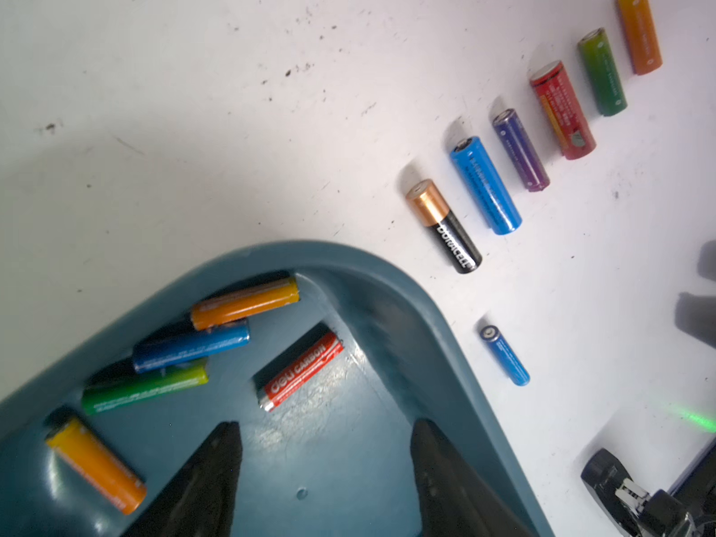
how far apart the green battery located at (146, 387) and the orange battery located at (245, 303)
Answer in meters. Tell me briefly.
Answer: roughly 0.05 meters
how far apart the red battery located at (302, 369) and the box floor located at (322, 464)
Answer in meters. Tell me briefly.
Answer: roughly 0.06 meters
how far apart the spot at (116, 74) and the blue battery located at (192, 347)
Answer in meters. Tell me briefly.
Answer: roughly 0.10 meters
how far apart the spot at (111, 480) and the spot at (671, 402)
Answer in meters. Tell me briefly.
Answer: roughly 0.39 meters
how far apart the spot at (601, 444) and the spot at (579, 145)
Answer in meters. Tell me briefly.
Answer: roughly 0.21 meters
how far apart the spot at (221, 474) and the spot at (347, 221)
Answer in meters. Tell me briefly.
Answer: roughly 0.10 meters
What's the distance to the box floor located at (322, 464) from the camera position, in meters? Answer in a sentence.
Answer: The camera is 0.16 meters from the box floor located at (322, 464).
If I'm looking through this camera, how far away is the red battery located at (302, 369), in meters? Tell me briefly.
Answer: Somewhere near 0.13 meters.
